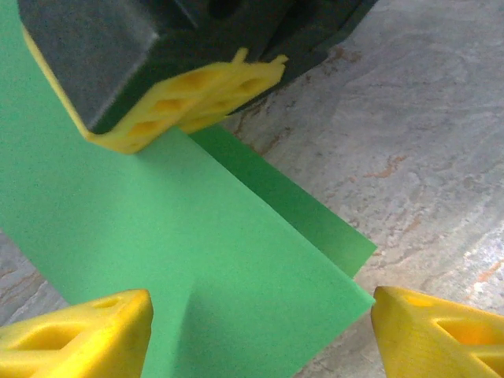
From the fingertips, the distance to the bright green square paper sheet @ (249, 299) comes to 0.3in.
